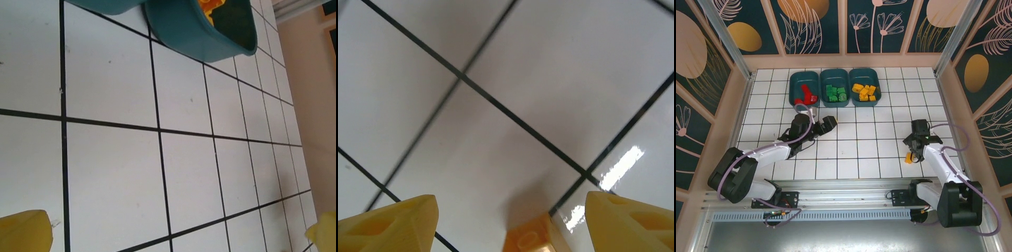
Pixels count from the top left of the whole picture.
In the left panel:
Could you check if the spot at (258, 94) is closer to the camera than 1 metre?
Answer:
Yes
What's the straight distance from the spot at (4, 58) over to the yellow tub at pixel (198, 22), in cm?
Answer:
The spot at (4, 58) and the yellow tub at pixel (198, 22) are 16.3 centimetres apart.
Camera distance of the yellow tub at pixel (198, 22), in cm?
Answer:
Along the camera's viewing axis, the yellow tub at pixel (198, 22) is 25.8 centimetres out.
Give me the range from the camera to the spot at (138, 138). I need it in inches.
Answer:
The spot at (138, 138) is at a depth of 10.0 inches.
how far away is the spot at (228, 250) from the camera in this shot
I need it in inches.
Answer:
The z-distance from the camera to the spot at (228, 250) is 12.6 inches.
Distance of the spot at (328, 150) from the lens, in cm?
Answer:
The distance between the lens and the spot at (328, 150) is 65.2 centimetres.
